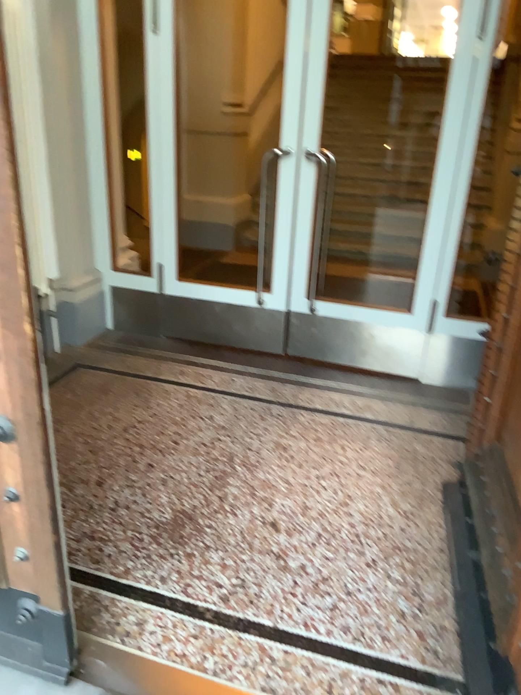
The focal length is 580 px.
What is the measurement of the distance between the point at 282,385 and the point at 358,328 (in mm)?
590

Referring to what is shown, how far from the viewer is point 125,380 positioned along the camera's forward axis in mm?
3279

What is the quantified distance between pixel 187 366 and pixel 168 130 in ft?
4.57

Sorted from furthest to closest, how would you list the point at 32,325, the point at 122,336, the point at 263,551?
the point at 122,336
the point at 263,551
the point at 32,325

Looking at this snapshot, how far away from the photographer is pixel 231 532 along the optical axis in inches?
86.1

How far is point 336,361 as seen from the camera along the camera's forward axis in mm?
3590

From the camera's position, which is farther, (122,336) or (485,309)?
(122,336)

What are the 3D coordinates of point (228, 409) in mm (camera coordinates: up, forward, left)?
(-368, 3027, 166)

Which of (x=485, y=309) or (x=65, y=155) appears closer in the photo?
(x=485, y=309)

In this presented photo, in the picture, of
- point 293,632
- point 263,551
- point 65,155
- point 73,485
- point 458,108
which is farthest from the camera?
point 65,155

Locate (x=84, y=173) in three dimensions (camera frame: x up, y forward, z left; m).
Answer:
(1.02, 3.55, 1.08)

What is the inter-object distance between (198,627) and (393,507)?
949mm

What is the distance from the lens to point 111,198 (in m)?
3.68

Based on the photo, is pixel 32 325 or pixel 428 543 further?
pixel 428 543

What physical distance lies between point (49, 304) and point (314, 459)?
1892 mm

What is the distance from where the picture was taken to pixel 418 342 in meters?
3.37

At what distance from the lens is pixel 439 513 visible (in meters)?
2.30

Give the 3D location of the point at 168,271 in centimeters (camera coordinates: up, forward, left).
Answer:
(44, 371, 59)

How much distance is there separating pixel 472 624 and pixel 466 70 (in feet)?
8.06

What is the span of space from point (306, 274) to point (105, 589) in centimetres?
215

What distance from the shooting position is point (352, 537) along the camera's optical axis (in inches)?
85.6

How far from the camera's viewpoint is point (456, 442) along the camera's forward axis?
9.24ft

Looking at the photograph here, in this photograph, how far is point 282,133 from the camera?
3236 millimetres
